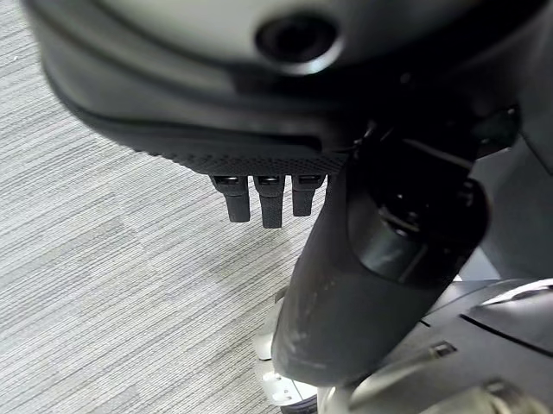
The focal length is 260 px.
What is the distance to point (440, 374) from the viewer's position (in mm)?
112

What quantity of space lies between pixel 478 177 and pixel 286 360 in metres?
0.494

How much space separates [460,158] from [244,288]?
518 mm

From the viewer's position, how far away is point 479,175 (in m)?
0.457

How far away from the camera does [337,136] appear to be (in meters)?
0.062

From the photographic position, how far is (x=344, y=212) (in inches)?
2.61

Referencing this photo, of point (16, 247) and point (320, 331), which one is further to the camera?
point (16, 247)

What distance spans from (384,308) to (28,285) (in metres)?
0.677

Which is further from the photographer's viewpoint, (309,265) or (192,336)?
(192,336)

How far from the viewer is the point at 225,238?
0.549 meters

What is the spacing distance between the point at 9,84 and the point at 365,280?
2.772 feet

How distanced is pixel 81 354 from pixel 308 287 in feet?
1.998

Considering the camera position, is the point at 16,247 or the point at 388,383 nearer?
the point at 388,383

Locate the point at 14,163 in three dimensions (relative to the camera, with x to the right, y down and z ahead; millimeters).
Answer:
(-558, -109, 525)

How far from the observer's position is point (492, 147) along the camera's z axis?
0.069 meters

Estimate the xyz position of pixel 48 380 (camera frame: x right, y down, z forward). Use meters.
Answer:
(-0.439, 0.299, 0.470)

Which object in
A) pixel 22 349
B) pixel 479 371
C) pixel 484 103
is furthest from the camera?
pixel 22 349

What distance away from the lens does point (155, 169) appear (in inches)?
21.97

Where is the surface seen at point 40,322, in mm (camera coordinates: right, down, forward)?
(-464, 196, 484)

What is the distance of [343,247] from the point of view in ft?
0.221

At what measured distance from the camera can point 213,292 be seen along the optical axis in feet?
1.737

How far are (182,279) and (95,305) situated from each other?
0.543 ft

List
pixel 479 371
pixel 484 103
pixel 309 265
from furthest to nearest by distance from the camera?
pixel 479 371 > pixel 309 265 > pixel 484 103
